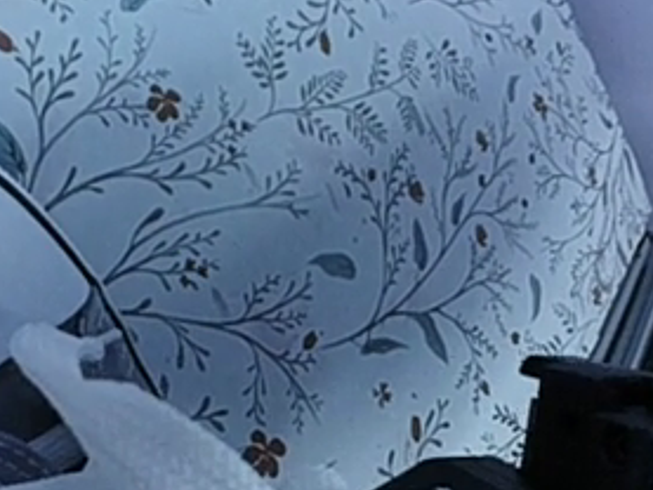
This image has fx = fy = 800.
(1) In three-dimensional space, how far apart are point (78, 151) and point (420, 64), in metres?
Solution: About 0.215m.
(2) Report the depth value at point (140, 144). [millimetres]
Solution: About 251mm.
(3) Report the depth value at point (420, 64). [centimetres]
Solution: About 39.8cm.
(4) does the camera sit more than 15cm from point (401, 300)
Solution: Yes.
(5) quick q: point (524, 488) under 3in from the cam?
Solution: No.
